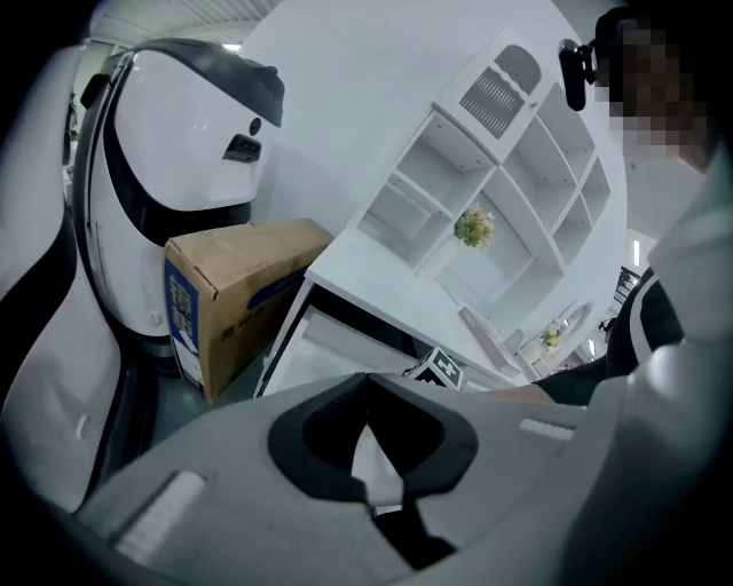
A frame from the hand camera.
camera depth of the spot at (364, 283) (mm): 328
larger camera distance the spot at (464, 379) or the spot at (401, 318): spot at (464, 379)
foreground pick, the spot at (383, 290) vs the spot at (313, 280): spot at (313, 280)
distance from camera to the spot at (418, 224) (mm): 781
Euclidean the spot at (364, 283)–the spot at (314, 218) (mm): 610
the spot at (314, 218) distance to camera (mm): 774
distance between the spot at (313, 280) and the spot at (383, 290) (mm): 152
